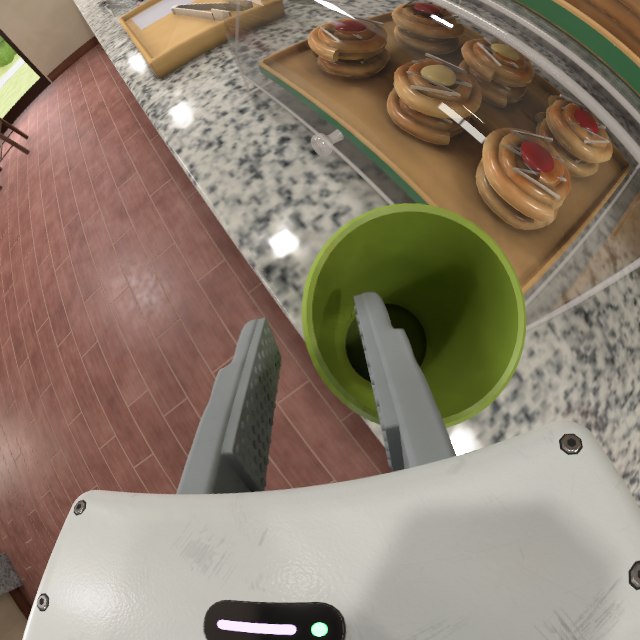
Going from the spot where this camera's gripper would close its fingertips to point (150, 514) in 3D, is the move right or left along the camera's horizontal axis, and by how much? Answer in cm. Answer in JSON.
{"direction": "left", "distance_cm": 2.9}

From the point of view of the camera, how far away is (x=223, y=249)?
1.29 meters

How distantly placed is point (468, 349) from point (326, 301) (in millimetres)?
81

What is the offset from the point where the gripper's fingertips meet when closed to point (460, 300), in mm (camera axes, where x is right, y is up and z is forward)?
(80, 8, 19)

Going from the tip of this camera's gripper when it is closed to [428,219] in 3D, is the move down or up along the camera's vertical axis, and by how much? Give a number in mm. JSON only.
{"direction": "up", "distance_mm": 41}

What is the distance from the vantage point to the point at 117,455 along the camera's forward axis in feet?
3.84

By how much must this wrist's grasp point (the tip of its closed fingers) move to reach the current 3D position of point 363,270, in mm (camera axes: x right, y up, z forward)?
(26, 25, 25)

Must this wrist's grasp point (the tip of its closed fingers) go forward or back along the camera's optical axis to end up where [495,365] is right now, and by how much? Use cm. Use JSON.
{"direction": "back", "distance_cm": 2.7}

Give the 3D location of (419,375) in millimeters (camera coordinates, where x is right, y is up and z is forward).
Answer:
(26, -14, 78)

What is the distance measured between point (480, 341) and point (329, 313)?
0.257 feet

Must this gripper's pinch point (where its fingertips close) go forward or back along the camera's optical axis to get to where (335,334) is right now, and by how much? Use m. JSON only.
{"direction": "forward", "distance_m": 0.040}

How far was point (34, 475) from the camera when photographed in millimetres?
1195

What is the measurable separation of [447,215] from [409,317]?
12.9 cm

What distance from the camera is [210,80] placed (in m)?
0.33

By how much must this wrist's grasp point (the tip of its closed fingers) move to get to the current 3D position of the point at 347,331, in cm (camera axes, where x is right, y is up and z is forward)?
(2.3, -1.1, 9.9)

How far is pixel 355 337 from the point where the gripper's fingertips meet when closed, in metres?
0.10

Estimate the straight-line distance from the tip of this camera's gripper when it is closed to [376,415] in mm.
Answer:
56

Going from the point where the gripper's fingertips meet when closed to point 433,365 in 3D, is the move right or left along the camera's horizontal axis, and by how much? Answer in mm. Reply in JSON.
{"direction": "right", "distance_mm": 79}

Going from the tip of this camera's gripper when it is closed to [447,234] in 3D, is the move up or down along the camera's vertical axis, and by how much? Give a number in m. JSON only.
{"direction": "up", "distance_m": 0.036}

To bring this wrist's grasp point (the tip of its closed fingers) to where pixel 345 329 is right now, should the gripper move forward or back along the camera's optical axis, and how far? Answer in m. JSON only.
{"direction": "forward", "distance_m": 0.086}
